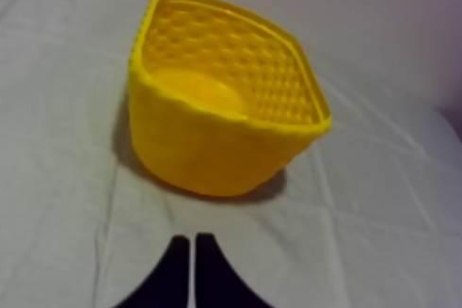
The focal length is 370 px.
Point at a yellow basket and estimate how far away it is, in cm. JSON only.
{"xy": [191, 129], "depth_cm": 25.2}
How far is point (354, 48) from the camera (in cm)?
63.2
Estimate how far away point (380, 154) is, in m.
0.48
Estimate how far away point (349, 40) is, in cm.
62.0
